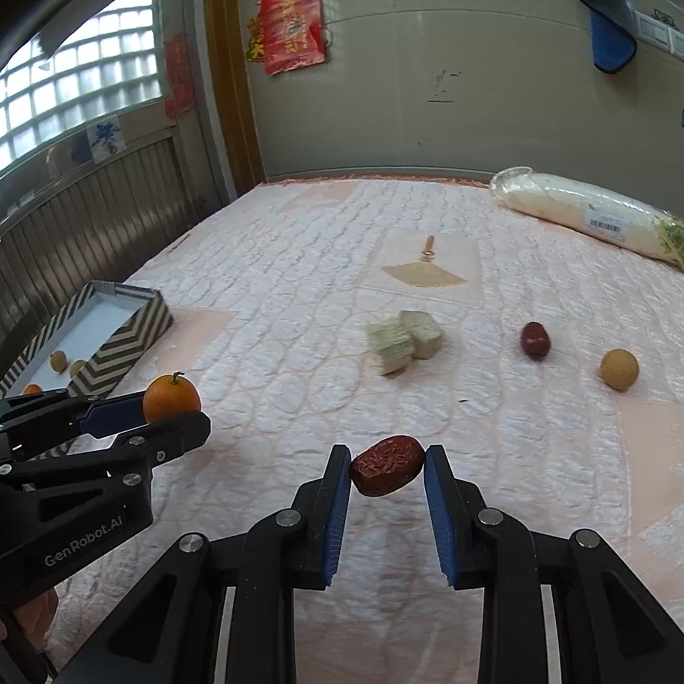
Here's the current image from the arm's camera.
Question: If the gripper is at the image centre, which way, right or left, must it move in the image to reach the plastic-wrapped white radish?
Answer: Right.

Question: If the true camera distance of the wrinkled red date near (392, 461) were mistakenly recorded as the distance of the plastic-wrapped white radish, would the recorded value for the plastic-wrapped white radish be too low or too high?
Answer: Too low.

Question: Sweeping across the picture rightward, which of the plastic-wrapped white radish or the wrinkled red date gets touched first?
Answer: The wrinkled red date.

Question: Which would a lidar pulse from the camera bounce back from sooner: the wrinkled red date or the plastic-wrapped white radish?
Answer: The wrinkled red date.

